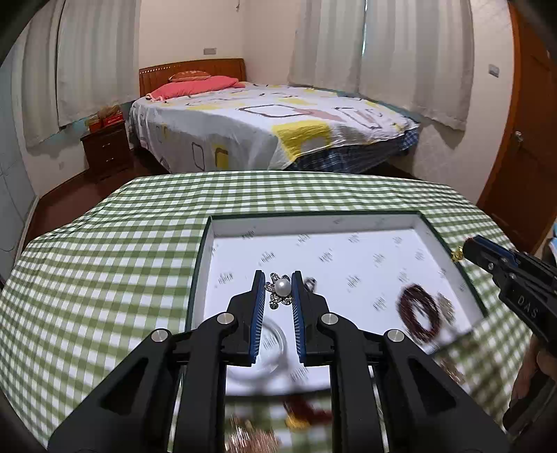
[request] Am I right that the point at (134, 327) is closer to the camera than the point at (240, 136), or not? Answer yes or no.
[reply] Yes.
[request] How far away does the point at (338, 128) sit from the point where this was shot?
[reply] ~25.2 inches.
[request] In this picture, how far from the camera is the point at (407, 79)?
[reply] ~43.4 inches.
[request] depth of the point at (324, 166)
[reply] ~25.5 inches.
